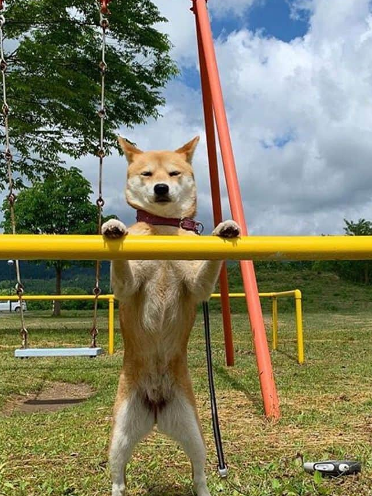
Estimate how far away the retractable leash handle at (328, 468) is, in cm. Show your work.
Edges: (303, 468), (361, 468)
Real span ≈ 27.2 cm
Apparent span = 361 - 303 = 58 px
Focal length ≈ 530 px
Depth = focal length * real span / apparent span = 530 * 27.2 / 58 = 248.6 cm
